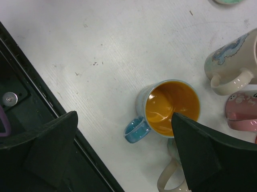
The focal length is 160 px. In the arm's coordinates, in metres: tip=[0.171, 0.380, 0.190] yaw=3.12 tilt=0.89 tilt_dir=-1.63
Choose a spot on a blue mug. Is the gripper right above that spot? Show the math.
Blue mug: pixel (168, 106)
Going straight down, the gripper lands at: (121, 106)
Offset right in the picture ≈ 0.097 m
Offset up in the picture ≈ 0.001 m
Picture right, in the arm's axes = (cos(yaw), sin(yaw)) = (cos(3.12), sin(3.12)) = (-1.000, 0.022)
Picture up, in the arm's axes = (-sin(yaw), cos(yaw)) = (-0.022, -1.000)
Move = offset right · picture right + offset up · picture up = 0.097 · (-1.000, 0.022) + 0.001 · (-0.022, -1.000) = (-0.097, 0.001) m
Target = tip + move = (0.171, 0.380) + (-0.097, 0.001) = (0.074, 0.381) m
Length of the move = √((-0.097)² + 0.001²) = 0.097 m
Lined up (within 0.02 m)? 0.097 ≥ 0.02, so no
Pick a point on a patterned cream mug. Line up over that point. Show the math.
Patterned cream mug: pixel (233, 64)
Going straight down, the gripper lands at: (121, 106)
Offset right in the picture ≈ 0.173 m
Offset up in the picture ≈ 0.072 m
Picture right, in the arm's axes = (cos(yaw), sin(yaw)) = (cos(3.12), sin(3.12)) = (-1.000, 0.022)
Picture up, in the arm's axes = (-sin(yaw), cos(yaw)) = (-0.022, -1.000)
Move = offset right · picture right + offset up · picture up = 0.173 · (-1.000, 0.022) + 0.072 · (-0.022, -1.000) = (-0.175, -0.068) m
Target = tip + move = (0.171, 0.380) + (-0.175, -0.068) = (-0.004, 0.312) m
Length of the move = √((-0.175)² + (-0.068)²) = 0.188 m
Lined up to begin with (within 0.02 m)? 0.188 ≥ 0.02, so no
